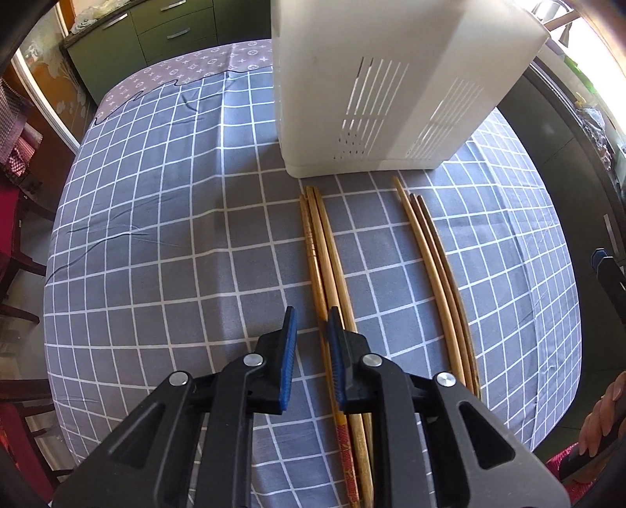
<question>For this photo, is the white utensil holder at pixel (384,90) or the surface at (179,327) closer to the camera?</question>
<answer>The white utensil holder at pixel (384,90)</answer>
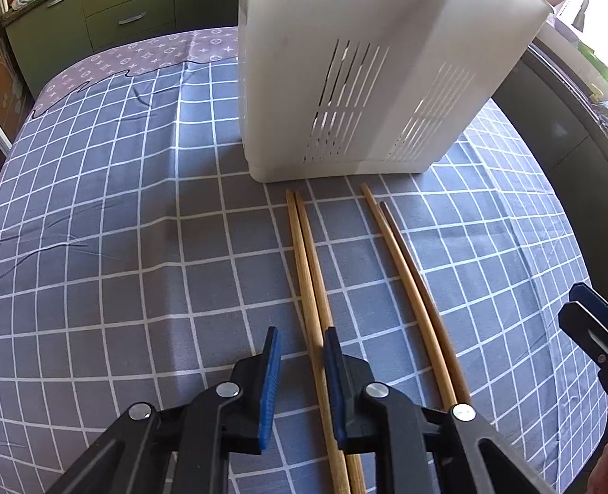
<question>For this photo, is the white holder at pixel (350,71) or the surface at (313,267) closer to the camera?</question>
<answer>The white holder at pixel (350,71)</answer>
